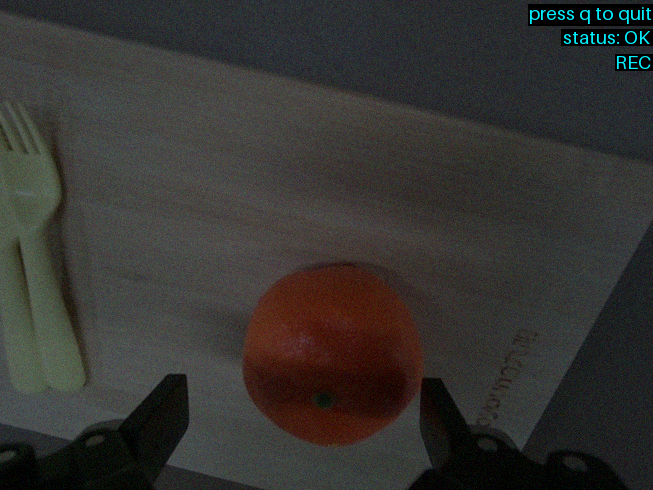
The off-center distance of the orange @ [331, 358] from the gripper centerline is 11 millimetres to the right.
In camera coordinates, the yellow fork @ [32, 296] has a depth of 201 millimetres.
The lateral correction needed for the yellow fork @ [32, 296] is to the left.
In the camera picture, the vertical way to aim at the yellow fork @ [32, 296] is up.
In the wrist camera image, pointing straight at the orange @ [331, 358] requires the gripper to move up.
